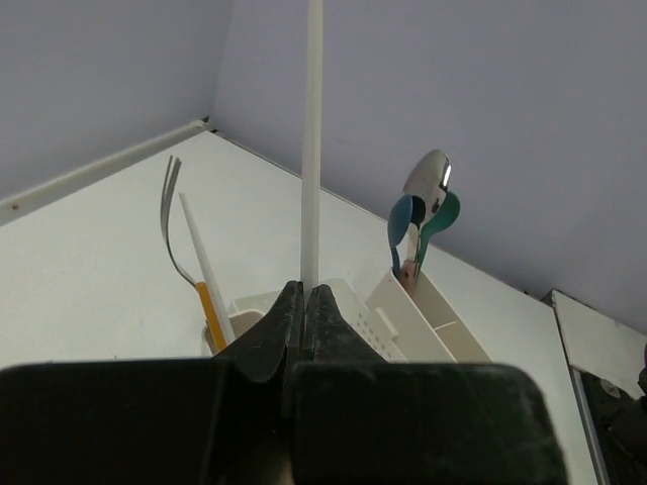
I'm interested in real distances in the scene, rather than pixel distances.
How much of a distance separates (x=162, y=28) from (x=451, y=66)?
433mm

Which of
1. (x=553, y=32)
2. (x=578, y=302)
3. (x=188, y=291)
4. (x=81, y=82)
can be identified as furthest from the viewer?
(x=578, y=302)

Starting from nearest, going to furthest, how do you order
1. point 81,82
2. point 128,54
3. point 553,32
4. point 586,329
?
point 81,82
point 128,54
point 553,32
point 586,329

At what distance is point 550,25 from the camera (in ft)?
1.819

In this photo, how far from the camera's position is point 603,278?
0.702 metres

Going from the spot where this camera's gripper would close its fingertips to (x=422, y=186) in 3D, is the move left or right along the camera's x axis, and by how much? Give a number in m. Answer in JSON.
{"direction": "right", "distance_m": 0.084}

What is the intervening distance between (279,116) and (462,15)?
34.7cm

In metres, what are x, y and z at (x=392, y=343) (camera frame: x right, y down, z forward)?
(0.057, 0.082, 0.340)

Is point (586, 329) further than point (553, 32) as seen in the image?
Yes

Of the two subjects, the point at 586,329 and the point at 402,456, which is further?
the point at 586,329

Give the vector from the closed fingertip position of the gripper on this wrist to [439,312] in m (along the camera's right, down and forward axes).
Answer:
(0.106, 0.041, 0.203)

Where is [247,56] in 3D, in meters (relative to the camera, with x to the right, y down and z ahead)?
(-0.142, -0.345, 0.707)

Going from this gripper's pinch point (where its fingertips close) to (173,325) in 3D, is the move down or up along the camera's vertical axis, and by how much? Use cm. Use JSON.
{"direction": "down", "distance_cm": 6.1}

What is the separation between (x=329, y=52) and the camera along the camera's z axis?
0.662 m

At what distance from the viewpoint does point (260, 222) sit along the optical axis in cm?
57.2

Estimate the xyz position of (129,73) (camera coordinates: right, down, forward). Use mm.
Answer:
(-269, -239, 535)

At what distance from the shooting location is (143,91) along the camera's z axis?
0.577m

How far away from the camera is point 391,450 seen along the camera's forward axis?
0.030 meters

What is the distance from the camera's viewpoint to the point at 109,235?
0.451 metres

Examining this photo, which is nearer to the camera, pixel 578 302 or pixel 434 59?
pixel 434 59

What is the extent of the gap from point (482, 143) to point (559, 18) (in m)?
0.195

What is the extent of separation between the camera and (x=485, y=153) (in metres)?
0.663

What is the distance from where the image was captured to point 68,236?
428mm

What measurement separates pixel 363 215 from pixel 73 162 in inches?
17.39

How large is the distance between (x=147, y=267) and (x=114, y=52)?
0.283m

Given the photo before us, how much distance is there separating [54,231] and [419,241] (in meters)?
0.386

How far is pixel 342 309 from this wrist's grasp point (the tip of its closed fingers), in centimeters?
24.4
